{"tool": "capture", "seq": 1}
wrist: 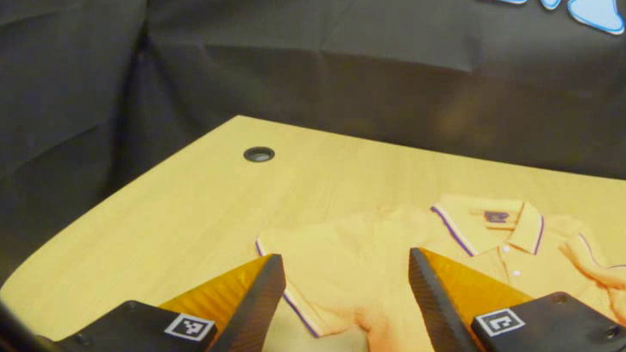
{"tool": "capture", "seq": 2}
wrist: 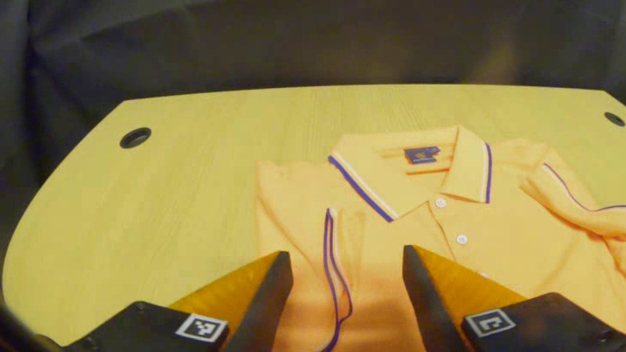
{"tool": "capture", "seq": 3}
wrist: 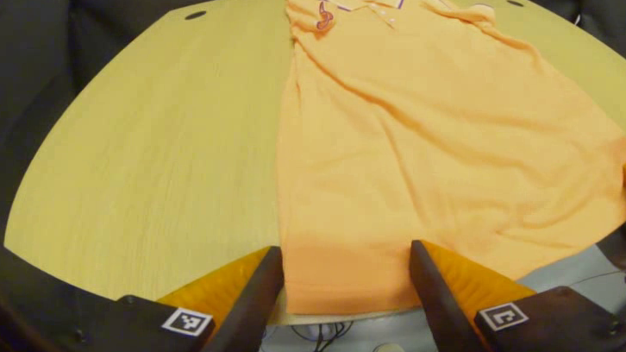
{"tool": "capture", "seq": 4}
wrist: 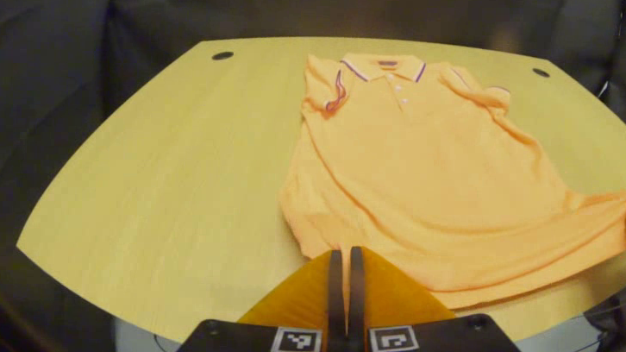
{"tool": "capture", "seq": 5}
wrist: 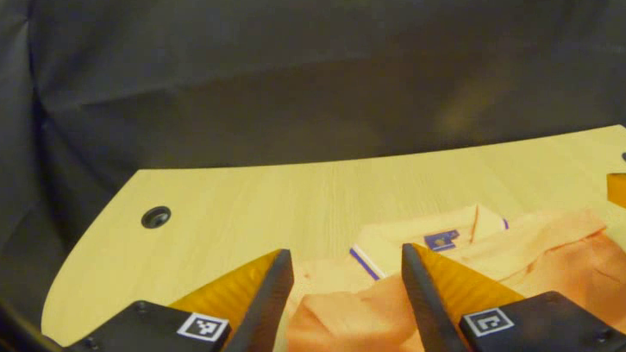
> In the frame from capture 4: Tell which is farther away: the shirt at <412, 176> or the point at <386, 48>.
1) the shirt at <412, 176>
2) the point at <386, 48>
2
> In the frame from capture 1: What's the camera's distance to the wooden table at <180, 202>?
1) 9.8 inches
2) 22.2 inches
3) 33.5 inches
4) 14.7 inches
4
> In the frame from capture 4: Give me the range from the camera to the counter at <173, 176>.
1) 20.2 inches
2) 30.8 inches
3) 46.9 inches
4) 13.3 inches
4
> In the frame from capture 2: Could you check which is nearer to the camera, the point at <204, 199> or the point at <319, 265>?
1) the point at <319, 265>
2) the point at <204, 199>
1
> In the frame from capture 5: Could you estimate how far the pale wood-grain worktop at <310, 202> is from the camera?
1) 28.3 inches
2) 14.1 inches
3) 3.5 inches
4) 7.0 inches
2
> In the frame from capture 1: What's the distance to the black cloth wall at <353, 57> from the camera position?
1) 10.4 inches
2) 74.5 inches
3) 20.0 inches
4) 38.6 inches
3
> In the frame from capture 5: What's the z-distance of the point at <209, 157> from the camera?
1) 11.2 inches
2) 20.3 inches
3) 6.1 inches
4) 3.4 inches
2
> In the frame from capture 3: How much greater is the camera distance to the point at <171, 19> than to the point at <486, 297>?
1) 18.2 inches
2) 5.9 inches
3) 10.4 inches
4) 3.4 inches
1
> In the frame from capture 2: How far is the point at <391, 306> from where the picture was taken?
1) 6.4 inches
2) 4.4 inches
1
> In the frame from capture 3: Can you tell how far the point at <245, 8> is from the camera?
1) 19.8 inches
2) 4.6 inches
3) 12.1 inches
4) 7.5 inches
1
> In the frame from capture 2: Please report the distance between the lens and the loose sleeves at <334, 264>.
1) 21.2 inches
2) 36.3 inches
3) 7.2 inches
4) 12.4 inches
3
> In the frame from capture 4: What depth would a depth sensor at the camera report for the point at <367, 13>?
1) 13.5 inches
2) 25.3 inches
2
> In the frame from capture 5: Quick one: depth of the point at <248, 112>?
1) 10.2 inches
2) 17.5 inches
2
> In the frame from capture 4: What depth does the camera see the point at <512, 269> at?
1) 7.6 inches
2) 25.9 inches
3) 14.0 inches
1
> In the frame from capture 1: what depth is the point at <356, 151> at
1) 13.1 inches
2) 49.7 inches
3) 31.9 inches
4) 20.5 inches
4
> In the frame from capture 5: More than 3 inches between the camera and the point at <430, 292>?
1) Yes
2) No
1
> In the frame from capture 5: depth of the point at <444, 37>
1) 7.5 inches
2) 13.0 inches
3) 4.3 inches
2
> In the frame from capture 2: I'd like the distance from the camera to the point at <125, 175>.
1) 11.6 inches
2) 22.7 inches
1
